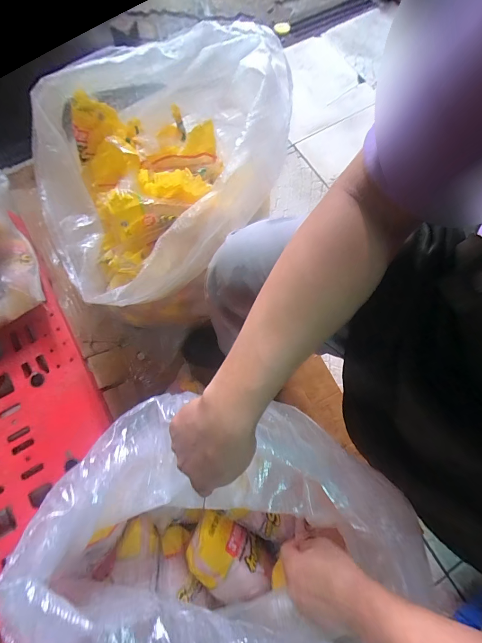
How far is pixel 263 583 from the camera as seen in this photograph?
1.683ft

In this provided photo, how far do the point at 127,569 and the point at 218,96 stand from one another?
2.829ft

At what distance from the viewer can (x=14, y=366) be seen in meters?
0.743

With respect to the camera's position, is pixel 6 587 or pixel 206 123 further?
pixel 206 123

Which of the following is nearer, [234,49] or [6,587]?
[6,587]

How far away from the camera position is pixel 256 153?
0.458 m

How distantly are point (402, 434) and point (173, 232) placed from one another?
1.331 ft

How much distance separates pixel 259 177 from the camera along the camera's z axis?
488 mm

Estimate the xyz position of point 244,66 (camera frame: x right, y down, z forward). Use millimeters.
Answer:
(6, -420, 498)

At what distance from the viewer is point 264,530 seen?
1.819ft

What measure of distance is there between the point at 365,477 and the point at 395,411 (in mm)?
101

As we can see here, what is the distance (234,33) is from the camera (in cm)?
50.7

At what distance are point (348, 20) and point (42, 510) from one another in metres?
1.937

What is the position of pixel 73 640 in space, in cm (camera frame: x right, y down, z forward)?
(-15.5, 29.6, 28.1)

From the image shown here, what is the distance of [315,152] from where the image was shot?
108.5cm

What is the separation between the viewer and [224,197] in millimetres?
459

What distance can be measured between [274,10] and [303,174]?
2.985 ft

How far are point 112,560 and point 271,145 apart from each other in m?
0.748

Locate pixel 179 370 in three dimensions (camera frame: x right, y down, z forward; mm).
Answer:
(-166, 133, 811)

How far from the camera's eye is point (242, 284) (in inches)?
12.83

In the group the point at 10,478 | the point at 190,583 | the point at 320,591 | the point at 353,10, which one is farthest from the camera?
the point at 353,10

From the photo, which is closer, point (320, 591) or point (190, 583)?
point (320, 591)

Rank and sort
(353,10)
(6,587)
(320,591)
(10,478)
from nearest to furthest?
(6,587)
(320,591)
(10,478)
(353,10)
